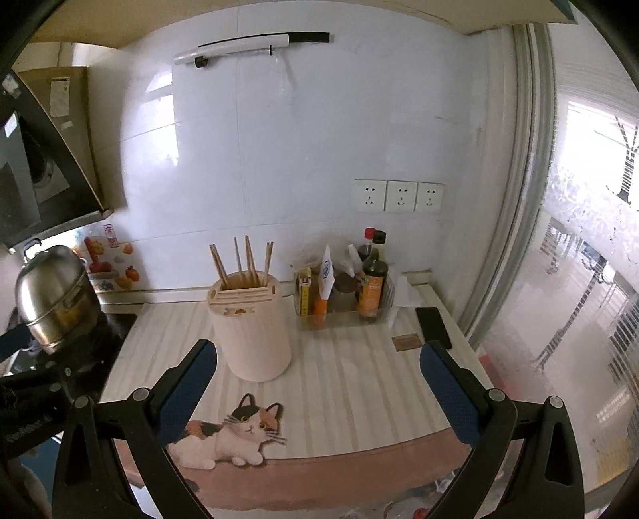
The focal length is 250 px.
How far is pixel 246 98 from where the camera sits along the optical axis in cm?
42.1

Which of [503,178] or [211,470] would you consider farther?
[503,178]

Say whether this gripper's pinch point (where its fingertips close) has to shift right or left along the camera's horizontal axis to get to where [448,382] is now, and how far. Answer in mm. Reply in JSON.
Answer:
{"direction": "right", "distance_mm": 51}

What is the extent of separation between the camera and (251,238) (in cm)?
62.3

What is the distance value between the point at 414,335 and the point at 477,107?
2.128 feet

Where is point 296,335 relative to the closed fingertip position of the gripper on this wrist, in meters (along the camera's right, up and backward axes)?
(-0.056, -0.123, -0.471)

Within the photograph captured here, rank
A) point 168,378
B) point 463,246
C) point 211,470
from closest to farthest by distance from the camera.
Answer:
point 168,378 → point 211,470 → point 463,246

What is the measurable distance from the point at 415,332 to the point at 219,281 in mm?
490

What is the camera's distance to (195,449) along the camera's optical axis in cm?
33.7

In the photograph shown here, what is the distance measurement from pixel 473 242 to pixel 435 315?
0.229 meters

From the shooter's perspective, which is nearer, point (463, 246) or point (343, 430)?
point (343, 430)

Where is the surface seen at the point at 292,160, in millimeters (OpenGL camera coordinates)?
(-58, 254, -521)

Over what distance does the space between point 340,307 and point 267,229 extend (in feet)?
0.877

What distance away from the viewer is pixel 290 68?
39.2 cm

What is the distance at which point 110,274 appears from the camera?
61.8cm

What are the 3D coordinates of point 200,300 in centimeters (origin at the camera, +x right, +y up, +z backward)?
(-36.6, -9.0, -70.3)

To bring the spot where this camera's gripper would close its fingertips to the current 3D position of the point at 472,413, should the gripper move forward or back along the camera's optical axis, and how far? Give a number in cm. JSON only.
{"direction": "back", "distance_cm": 6.7}

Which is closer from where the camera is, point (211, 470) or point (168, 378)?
point (168, 378)

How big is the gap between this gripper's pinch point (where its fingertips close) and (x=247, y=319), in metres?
0.287

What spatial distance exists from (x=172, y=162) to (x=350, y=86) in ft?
1.469

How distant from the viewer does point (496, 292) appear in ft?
1.852

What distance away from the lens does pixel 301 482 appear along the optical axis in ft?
1.004

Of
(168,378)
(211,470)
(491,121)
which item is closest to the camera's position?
(168,378)

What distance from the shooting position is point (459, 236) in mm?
622

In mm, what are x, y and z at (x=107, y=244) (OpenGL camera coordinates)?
(-658, 86, -557)

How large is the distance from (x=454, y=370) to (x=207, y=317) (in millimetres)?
681

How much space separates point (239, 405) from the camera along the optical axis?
0.437m
